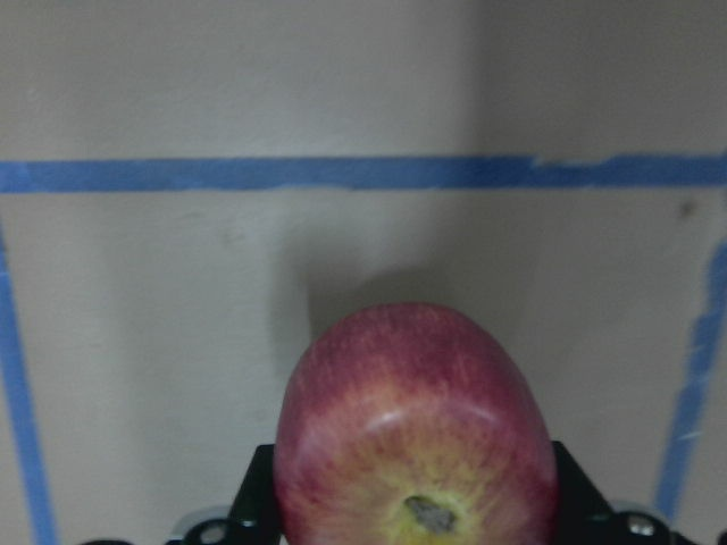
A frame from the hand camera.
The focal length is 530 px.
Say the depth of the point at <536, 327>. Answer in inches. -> 7
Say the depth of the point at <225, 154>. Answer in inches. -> 6
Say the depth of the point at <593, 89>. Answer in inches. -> 6
